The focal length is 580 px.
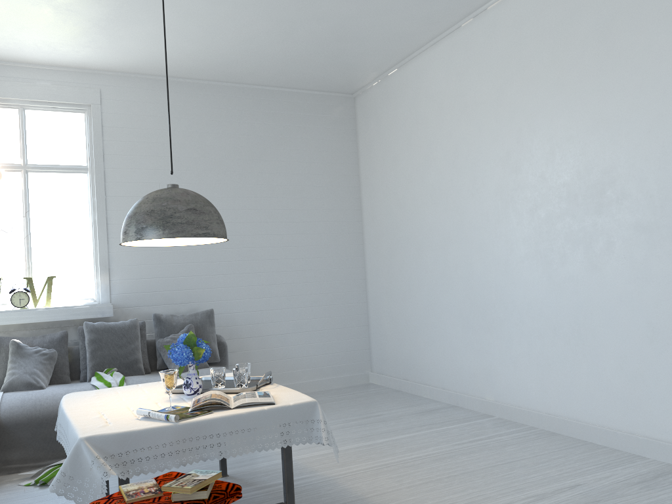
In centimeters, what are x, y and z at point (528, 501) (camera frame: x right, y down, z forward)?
(109, 136, 331)

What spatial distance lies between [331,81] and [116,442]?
17.5 feet

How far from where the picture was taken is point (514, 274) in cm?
502

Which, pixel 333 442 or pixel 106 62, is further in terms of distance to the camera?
pixel 106 62

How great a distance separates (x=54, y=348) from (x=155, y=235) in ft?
10.1

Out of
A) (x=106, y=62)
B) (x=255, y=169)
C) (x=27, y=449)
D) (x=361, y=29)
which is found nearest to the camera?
(x=27, y=449)

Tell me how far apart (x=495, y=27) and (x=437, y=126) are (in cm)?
113

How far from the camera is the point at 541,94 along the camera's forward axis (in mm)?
4659

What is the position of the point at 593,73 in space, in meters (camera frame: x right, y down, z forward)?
(1.86, -1.36, 4.21)

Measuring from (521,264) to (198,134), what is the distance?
12.6 feet

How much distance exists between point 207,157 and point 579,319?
4.30m

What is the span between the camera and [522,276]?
4.93m

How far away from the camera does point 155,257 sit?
6307 mm

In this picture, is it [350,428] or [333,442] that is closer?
[333,442]

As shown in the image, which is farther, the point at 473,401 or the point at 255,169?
the point at 255,169

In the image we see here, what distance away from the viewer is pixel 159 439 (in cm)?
258

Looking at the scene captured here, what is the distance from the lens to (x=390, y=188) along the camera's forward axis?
679 cm

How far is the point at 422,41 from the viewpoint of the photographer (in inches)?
232

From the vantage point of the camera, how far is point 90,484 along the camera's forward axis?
2.50 metres

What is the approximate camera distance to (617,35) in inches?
158

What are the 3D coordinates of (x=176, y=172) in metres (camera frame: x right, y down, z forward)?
(-1.77, -1.00, 6.46)

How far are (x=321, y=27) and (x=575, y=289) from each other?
3.25m

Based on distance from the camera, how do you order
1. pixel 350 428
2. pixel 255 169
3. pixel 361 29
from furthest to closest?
pixel 255 169, pixel 361 29, pixel 350 428
